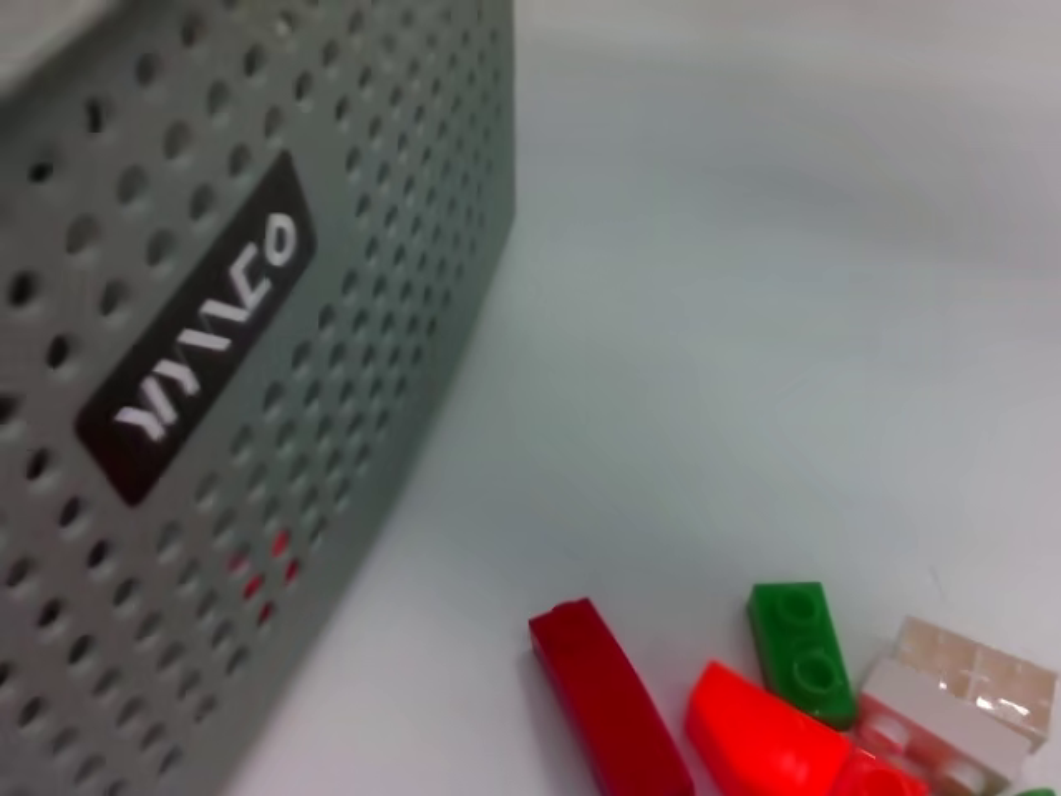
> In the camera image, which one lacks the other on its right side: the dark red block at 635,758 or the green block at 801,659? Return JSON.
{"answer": "the green block"}
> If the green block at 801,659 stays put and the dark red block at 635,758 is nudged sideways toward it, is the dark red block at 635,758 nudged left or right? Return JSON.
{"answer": "right"}
